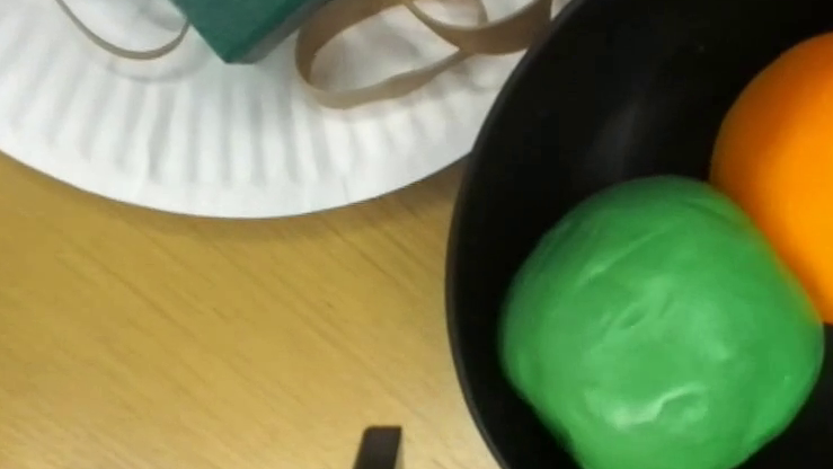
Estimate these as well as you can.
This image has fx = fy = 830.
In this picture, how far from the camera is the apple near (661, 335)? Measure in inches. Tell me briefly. The z-distance from the camera to the apple near (661, 335) is 7.3 in.
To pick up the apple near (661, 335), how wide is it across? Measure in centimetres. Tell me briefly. To grasp the apple near (661, 335), the gripper must open about 6.7 cm.
